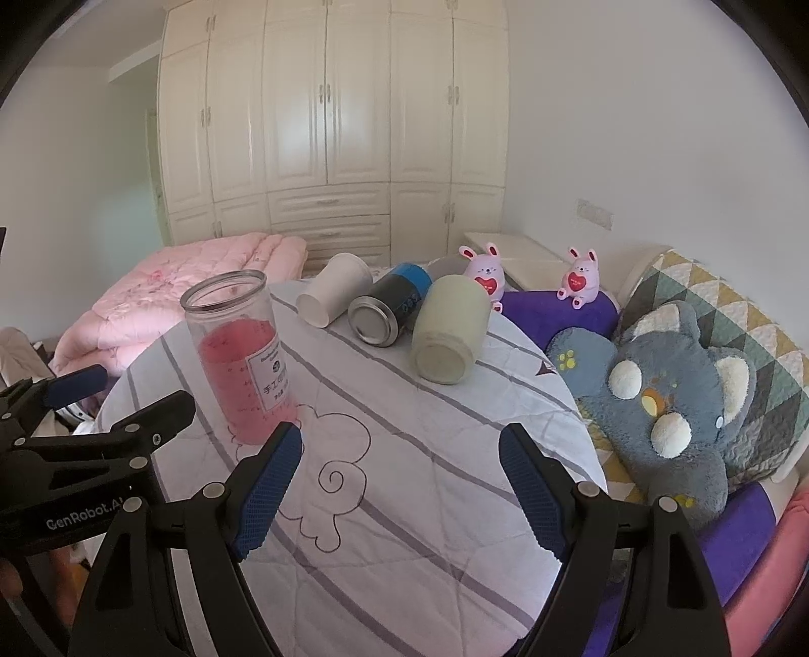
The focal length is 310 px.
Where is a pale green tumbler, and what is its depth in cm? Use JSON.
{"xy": [450, 327], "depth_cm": 28.0}
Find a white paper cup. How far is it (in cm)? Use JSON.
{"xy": [347, 277], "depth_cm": 39.1}
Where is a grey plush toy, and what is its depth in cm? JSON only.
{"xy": [658, 397], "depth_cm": 47.7}
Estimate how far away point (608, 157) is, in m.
0.893
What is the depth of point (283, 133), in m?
1.500
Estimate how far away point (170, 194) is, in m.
1.530
